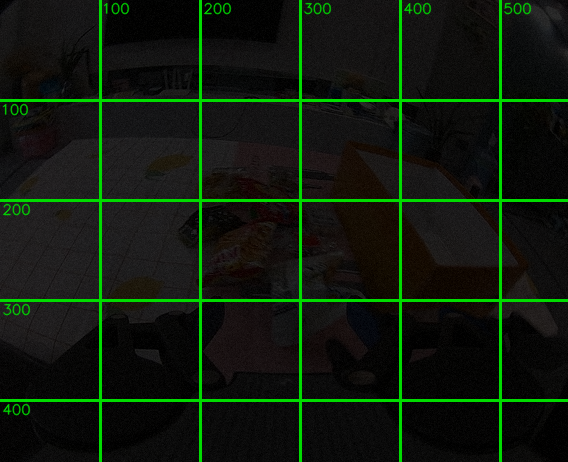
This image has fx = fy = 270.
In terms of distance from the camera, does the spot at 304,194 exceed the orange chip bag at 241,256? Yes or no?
Yes
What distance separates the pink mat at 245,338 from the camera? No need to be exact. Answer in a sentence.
The photo places the pink mat at 245,338 at a depth of 10 inches.
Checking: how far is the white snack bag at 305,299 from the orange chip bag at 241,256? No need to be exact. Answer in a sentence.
The white snack bag at 305,299 and the orange chip bag at 241,256 are 3 inches apart.
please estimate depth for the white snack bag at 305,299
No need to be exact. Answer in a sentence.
The z-distance from the camera to the white snack bag at 305,299 is 9 inches.
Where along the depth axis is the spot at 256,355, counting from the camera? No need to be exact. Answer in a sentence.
Looking through the camera, the spot at 256,355 is about 10 inches away.
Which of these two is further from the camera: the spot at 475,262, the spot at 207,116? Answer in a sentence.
When the spot at 475,262 and the spot at 207,116 are compared by camera distance, the farther is the spot at 207,116.
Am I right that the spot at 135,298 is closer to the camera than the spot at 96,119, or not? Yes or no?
Yes
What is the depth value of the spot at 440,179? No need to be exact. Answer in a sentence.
The depth of the spot at 440,179 is 18 inches.
